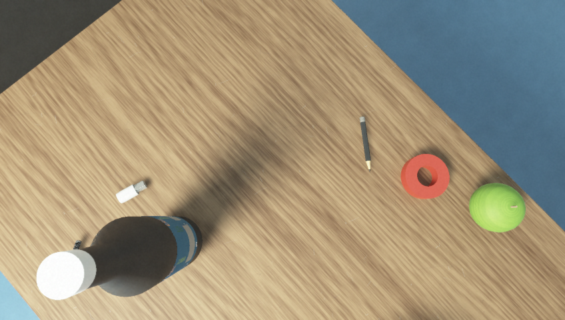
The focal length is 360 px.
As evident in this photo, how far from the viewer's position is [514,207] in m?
0.484

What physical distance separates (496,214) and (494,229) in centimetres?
2.9

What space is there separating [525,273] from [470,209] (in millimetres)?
136

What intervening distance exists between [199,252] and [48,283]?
0.300m

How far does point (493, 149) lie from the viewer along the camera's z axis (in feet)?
4.691

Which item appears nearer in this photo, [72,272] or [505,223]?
[72,272]

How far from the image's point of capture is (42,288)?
0.755ft

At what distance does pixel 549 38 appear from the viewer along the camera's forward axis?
1.516 metres

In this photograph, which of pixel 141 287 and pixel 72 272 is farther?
pixel 141 287

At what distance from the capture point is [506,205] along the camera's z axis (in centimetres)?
49.2

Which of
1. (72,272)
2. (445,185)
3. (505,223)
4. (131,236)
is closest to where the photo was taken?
(72,272)

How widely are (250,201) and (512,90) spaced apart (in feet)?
4.626

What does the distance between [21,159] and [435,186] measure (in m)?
0.627

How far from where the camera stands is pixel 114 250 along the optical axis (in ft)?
0.943

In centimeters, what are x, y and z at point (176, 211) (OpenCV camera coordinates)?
(-16.0, 7.8, 53.6)

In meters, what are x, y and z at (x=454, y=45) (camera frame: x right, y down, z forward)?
(0.721, -0.479, 1.493)

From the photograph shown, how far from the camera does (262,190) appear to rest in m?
0.546

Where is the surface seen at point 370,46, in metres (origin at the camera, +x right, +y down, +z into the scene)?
(0.145, -0.188, 0.590)

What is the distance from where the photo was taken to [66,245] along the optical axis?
522mm

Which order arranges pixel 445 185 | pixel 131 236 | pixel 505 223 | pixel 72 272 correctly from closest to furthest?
pixel 72 272, pixel 131 236, pixel 505 223, pixel 445 185

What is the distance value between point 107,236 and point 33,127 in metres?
0.349

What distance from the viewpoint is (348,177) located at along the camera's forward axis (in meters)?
0.555
